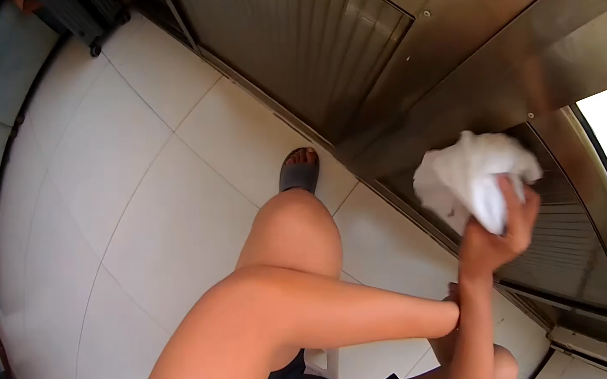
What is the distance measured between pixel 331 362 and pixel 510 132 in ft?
2.280

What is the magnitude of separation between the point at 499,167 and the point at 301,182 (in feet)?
1.941

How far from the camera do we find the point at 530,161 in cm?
19.9

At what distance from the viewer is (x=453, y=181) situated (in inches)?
9.03

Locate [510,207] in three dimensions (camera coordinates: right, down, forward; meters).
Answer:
(0.215, 0.020, 0.212)

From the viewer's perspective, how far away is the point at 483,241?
0.801 ft

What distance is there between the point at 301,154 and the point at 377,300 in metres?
0.581

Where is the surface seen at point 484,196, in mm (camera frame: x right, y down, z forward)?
(178, 7, 215)

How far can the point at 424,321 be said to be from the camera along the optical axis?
25.0 cm

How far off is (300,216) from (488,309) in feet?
0.886

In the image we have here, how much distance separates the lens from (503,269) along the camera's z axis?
2.144 ft

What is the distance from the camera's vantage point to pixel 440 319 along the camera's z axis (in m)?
0.261

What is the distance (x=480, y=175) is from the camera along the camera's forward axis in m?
0.210

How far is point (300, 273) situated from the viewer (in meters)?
0.233

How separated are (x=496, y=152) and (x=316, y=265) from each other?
0.212 m

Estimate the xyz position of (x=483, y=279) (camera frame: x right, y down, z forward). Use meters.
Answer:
(0.217, 0.115, 0.256)

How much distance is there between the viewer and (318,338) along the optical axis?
19.9 cm
